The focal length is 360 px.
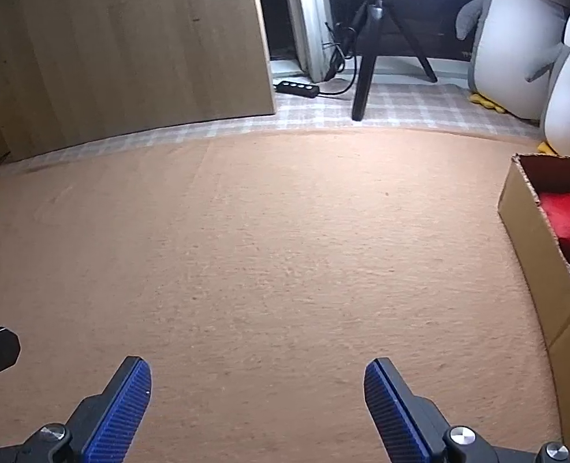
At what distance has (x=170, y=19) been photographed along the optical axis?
1.321ft

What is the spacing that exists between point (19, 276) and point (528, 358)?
518mm

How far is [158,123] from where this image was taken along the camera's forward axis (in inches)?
19.78

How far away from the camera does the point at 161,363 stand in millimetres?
247

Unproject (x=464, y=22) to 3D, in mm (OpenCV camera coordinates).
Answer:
(266, -310, 409)

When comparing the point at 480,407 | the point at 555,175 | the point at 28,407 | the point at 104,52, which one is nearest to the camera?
the point at 480,407

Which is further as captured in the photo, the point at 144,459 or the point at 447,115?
the point at 447,115

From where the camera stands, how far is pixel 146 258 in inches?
12.81

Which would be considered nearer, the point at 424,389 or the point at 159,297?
the point at 424,389

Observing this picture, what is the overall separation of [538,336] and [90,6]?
0.647m

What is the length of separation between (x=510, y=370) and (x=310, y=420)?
148 millimetres

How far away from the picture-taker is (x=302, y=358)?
0.238 meters

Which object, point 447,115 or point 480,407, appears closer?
point 480,407

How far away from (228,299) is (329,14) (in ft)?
1.434

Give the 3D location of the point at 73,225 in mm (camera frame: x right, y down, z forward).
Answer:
(-258, -13, 382)

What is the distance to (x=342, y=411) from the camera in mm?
208

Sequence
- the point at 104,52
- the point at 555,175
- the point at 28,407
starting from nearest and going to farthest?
the point at 28,407 → the point at 555,175 → the point at 104,52

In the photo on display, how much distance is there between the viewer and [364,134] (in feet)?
1.347

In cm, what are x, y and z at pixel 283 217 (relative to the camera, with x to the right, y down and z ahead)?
(-0.2, -1.3, 33.5)

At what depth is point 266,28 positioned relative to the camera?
528 millimetres

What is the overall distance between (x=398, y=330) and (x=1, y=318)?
0.405m

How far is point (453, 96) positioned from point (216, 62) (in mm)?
344

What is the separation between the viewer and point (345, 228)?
0.314 metres
